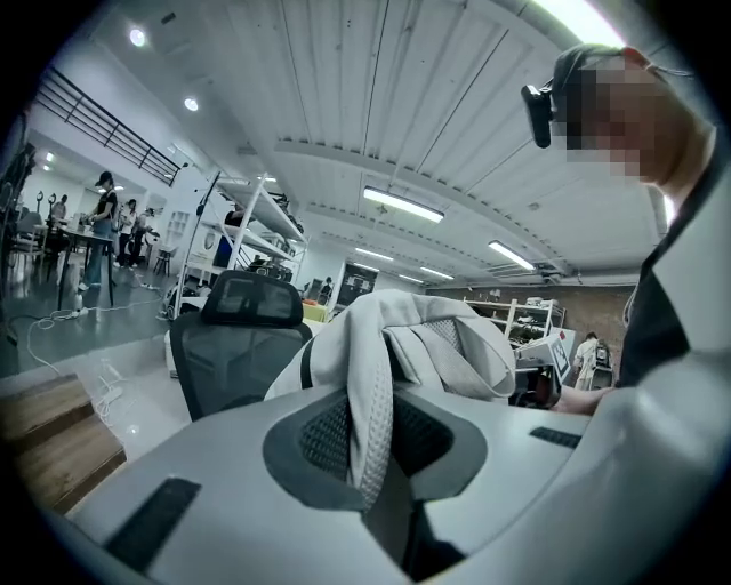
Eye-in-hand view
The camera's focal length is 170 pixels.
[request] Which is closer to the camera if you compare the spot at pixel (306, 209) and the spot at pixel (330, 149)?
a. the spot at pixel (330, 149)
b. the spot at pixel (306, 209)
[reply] a
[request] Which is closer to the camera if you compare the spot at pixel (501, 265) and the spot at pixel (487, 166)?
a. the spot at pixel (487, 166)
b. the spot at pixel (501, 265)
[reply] a
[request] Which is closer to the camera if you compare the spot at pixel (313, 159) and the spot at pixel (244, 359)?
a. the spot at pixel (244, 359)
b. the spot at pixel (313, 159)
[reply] a
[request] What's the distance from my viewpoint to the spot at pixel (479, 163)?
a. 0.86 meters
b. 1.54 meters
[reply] b
